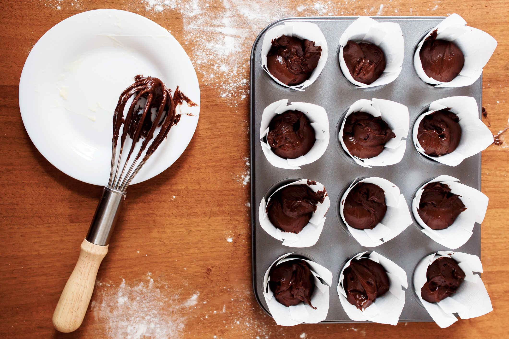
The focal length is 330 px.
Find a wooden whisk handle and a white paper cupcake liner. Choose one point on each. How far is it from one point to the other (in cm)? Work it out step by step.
Wooden whisk handle: pixel (78, 289), depth: about 37.1 cm
White paper cupcake liner: pixel (467, 44), depth: about 36.9 cm
Gap in the image plane: about 51.3 cm
Depth gap = 37.1 - 36.9 = 0.2 cm
Total distance = sqrt(gap in the image plane^2 + depth gap^2) = sqrt(51.3^2 + 0.2^2) = 51.3 cm
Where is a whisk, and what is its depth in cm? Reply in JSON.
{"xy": [118, 187], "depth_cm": 37.7}
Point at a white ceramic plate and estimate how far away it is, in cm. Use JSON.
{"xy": [95, 87], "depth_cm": 38.9}
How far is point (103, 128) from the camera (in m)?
0.395
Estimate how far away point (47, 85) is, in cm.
38.1
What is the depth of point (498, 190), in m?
0.410
